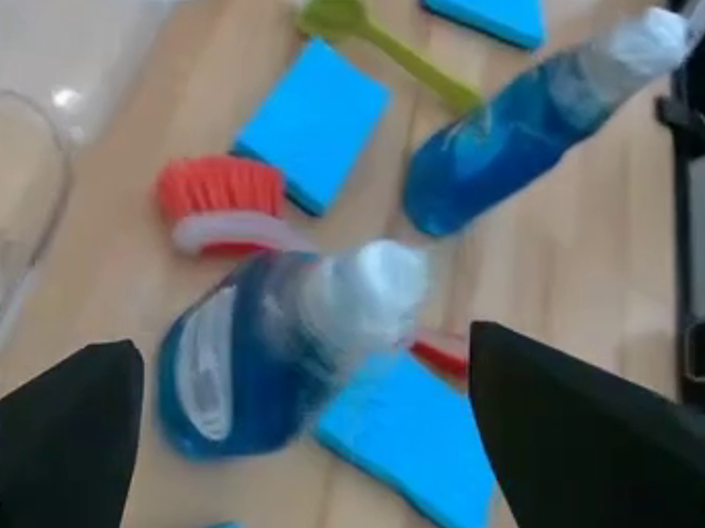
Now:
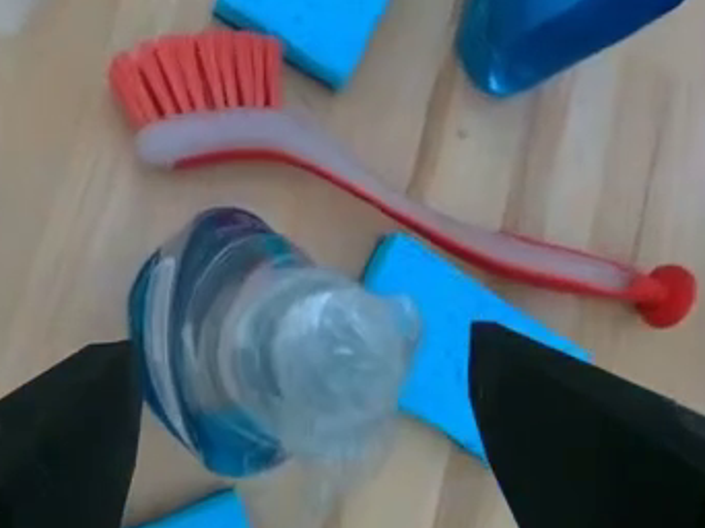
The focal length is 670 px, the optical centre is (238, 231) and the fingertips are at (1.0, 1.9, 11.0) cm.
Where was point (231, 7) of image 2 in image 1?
[247, 148]
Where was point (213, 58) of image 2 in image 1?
[237, 176]
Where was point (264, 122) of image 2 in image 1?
[270, 226]
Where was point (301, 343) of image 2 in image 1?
[373, 274]
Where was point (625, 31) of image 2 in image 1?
[523, 181]
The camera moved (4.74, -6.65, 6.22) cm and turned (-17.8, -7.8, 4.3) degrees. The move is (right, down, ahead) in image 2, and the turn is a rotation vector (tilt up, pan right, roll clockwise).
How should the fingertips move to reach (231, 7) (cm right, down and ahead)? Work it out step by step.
Match in image 1: (247, 148)
Lens distortion: small
Corrected for the turn = (247, 148) rotated by (17.8, 7.8, -4.3) degrees = (329, -86)
Disparity in x = 329 - 231 = 98 px
Pixels from centre = 329 - 238 = 91 px
Depth = (focal length · move right - pixels from centre · move ahead) / disparity = (670 · 4.74 - 91 · 6.22) / 98 = (3175.8 - 566.02) / 98 = 2609.78 / 98 = 26.6 cm
Right of the camera = (x - centre x) · depth / focal length = (231 - 238) · 26.6 / 670 = -0.3 cm
Down from the camera = (y - centre y) · depth / focal length = (7 - 231) · 26.6 / 670 = -8.9 cm
Offset = (right, down, depth) - fingertips = (-0.3, -8.9, 26.6) - (1.0, 1.9, 11.0) = (-1.3, -10.8, 15.6) cm
Would the fingertips close on that exact spot? no
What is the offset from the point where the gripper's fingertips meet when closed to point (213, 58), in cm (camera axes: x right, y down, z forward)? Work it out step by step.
Match in image 1: (237, 176)
Lens distortion: small
Corrected for the turn = (237, 176) rotated by (17.8, 7.8, -4.3) degrees = (320, -52)
Disparity in y = -52 - 58 = -110 px
Pixels from centre = -52 - 231 = -283 px
Depth = (focal length · move down - pixels from centre · move ahead) / disparity = (670 · (-6.65) - (-283) · 6.22) / (-110) = (-4455.5 - (-1760.26)) / (-110) = -2695.24 / (-110) = 24.5 cm
Right of the camera = (x - centre x) · depth / focal length = (213 - 238) · 24.5 / 670 = -0.9 cm
Down from the camera = (y - centre y) · depth / focal length = (58 - 231) · 24.5 / 670 = -6.3 cm
Offset = (right, down, depth) - fingertips = (-0.9, -6.3, 24.5) - (1.0, 1.9, 11.0) = (-1.9, -8.2, 13.5) cm
Would the fingertips close on that exact spot? no
